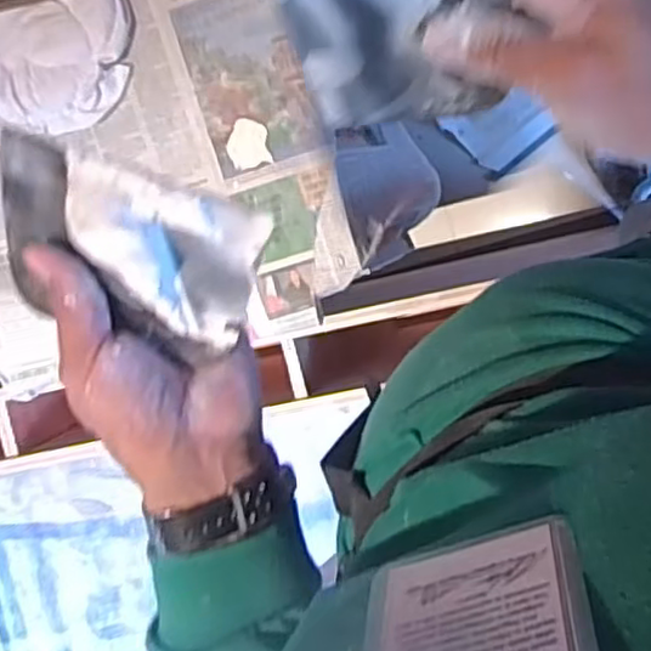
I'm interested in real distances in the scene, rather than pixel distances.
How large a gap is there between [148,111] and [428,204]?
318 millimetres

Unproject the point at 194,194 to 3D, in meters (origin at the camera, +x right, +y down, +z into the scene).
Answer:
(-0.057, -0.063, 0.367)

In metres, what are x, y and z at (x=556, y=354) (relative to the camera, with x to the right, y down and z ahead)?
(0.114, 0.014, 0.361)

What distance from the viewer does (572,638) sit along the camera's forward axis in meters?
0.22

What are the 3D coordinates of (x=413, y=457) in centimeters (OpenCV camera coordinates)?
(4.6, 6.2, 38.3)

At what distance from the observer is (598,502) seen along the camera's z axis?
248 mm

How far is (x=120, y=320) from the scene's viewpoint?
1.381 feet

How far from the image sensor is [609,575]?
0.743ft

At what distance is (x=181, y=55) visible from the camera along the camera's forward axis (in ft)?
2.46

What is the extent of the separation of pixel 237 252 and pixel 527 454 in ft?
0.54

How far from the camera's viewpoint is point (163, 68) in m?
0.76

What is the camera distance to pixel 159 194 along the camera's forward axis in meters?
0.37

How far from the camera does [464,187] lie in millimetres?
1436

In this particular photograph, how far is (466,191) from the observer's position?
1.44 metres
